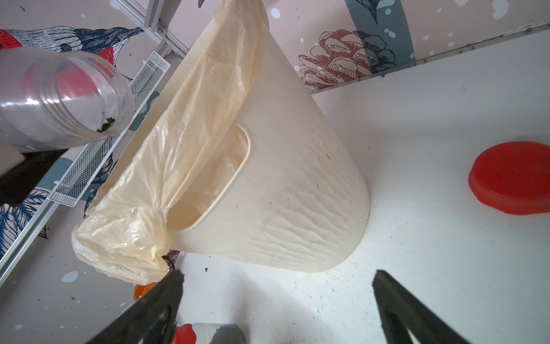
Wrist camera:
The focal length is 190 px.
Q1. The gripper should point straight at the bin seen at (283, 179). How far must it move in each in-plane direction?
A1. 0.5 cm right / 0.7 cm up

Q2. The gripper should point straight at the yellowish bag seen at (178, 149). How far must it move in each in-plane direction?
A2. 5.7 cm left / 4.9 cm up

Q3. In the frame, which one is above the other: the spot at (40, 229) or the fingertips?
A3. the spot at (40, 229)

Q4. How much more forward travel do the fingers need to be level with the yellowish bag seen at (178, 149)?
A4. 4.0 cm

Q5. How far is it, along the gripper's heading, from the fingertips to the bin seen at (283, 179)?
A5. 8.3 cm

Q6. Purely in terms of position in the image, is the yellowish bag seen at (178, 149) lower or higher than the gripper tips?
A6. higher

